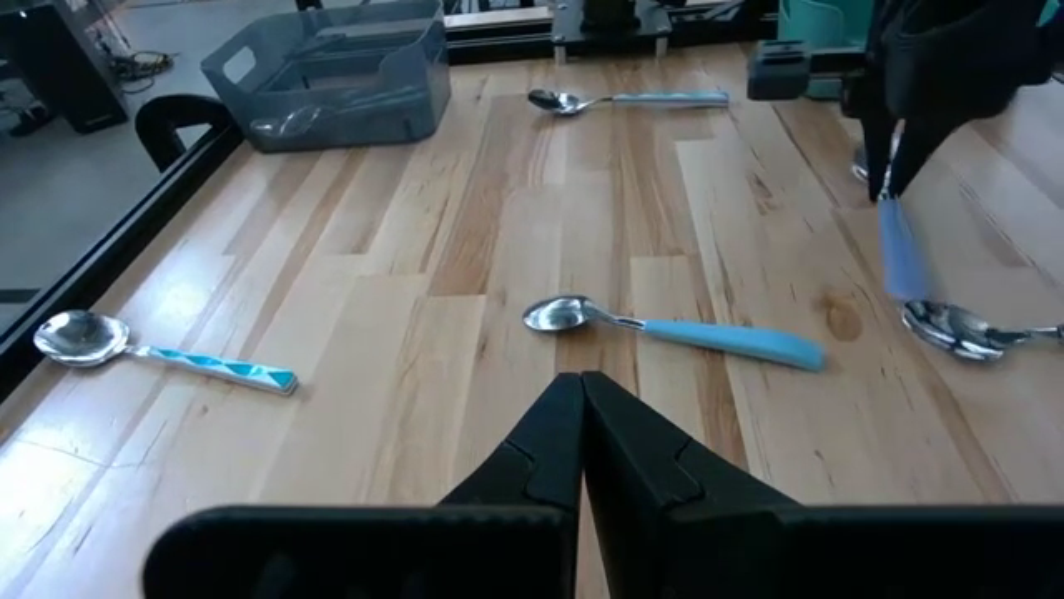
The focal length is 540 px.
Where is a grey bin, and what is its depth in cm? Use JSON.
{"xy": [311, 59], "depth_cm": 58.6}
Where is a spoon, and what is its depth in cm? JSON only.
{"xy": [83, 338], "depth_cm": 32.2}
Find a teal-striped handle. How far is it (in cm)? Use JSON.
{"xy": [263, 376], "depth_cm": 29.0}
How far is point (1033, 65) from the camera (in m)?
0.23
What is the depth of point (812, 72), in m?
0.31
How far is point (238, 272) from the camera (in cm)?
37.3
